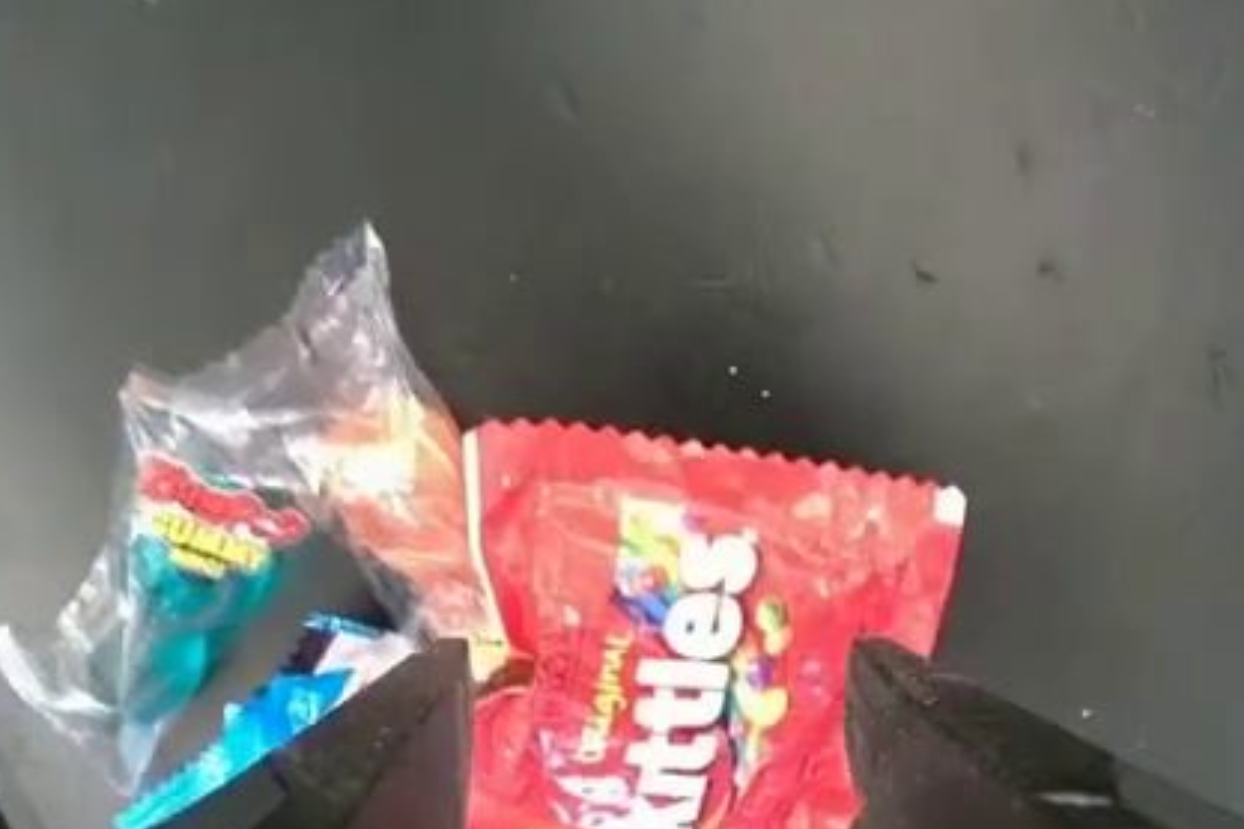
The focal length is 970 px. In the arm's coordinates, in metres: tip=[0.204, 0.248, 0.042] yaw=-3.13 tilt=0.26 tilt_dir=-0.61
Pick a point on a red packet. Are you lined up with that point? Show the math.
Red packet: pixel (672, 687)
Spot straight below the gripper: (693, 616)
Error right in the picture: about -0.002 m
Error up in the picture: about -0.010 m
Picture right, in the arm's axes = (cos(yaw), sin(yaw)) = (cos(-3.13), sin(-3.13)) = (-1.000, -0.012)
Picture up, in the arm's axes = (-sin(yaw), cos(yaw)) = (0.012, -1.000)
Move = error right * picture right + error up * picture up = -0.002 * (-1.000, -0.012) + (-0.010) * (0.012, -1.000) = (0.002, 0.010) m
Target = tip + move = (0.204, 0.248) + (0.002, 0.010) = (0.206, 0.258) m
Distance to move = sqrt(0.002^2 + 0.010^2) = 0.010 m
Lined up (within 0.02 m)? 0.010 < 0.02, so yes
